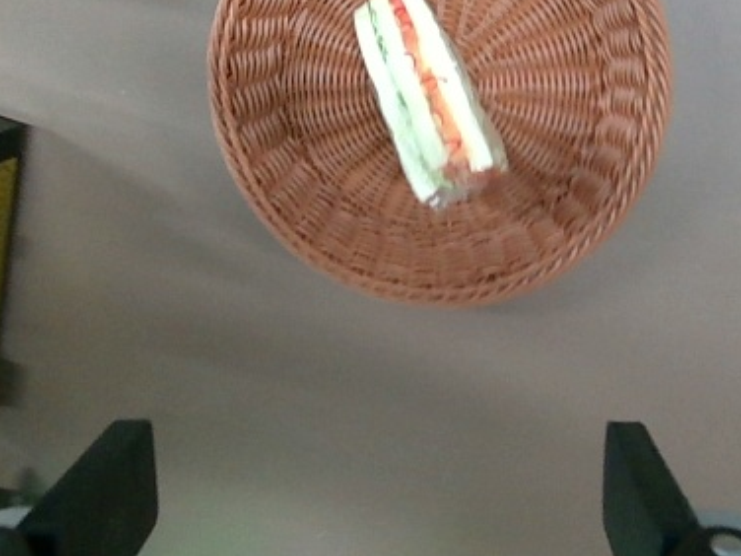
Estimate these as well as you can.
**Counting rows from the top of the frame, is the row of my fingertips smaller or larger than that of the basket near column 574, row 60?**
Larger

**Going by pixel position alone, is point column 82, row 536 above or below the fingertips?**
Below

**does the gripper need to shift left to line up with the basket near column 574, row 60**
No

